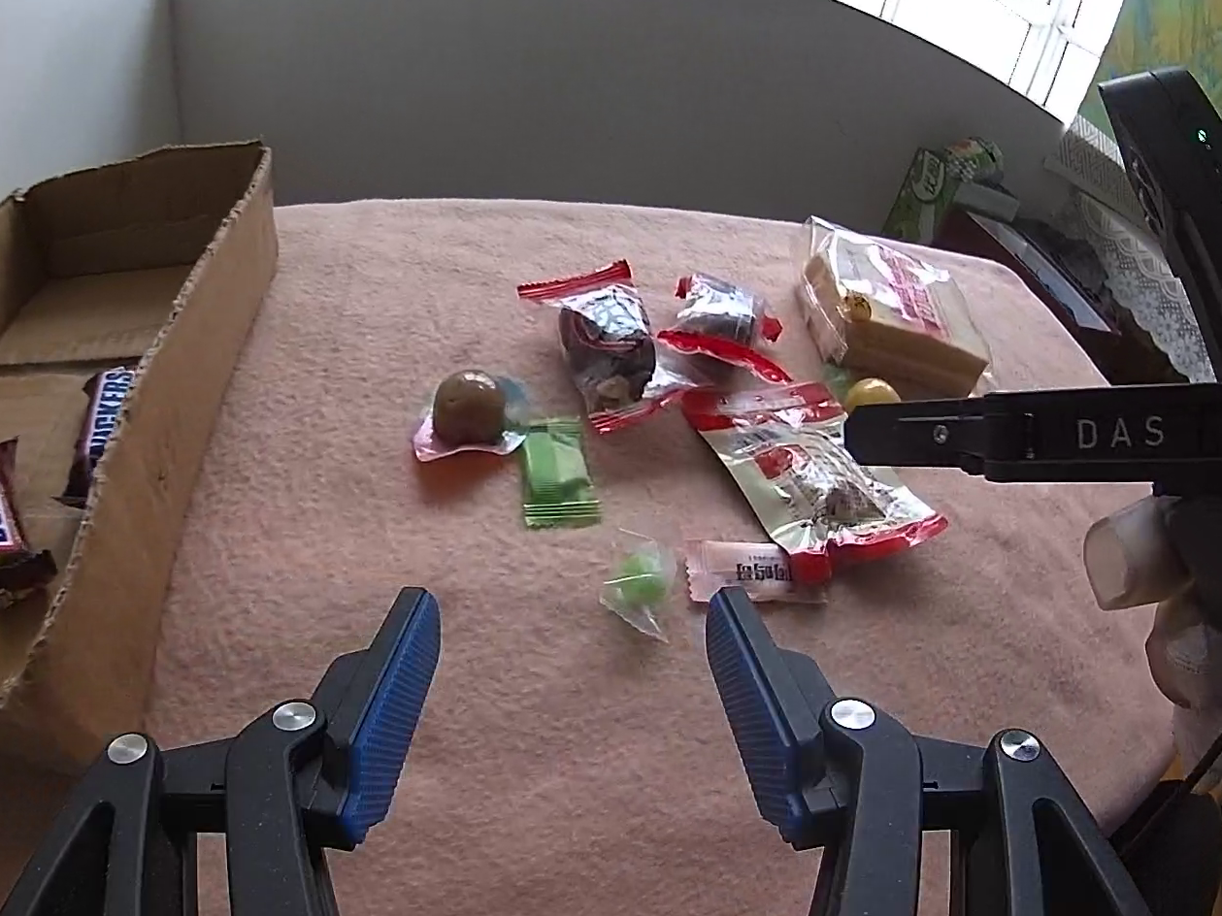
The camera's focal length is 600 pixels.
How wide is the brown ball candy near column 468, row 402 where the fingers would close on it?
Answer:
Maybe 1.0 in.
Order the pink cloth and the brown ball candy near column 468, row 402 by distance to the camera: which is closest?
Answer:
It's the pink cloth.
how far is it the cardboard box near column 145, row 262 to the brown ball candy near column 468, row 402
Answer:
Just about 8.1 in.
